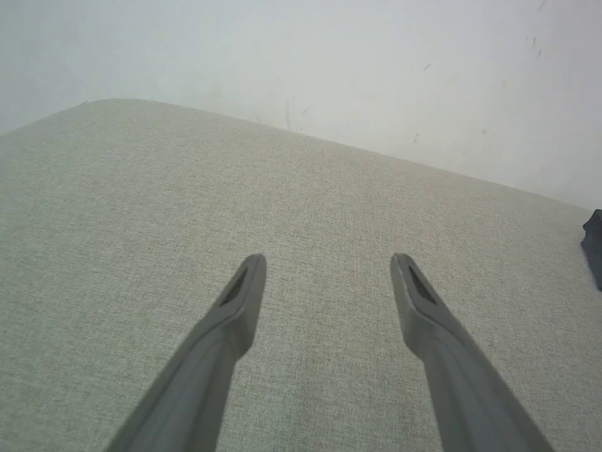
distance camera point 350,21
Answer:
about 20.0 inches
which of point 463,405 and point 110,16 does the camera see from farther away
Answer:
point 110,16
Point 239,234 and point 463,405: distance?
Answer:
about 8.5 inches
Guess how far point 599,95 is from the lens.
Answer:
about 19.2 inches
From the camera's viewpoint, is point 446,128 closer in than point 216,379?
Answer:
no
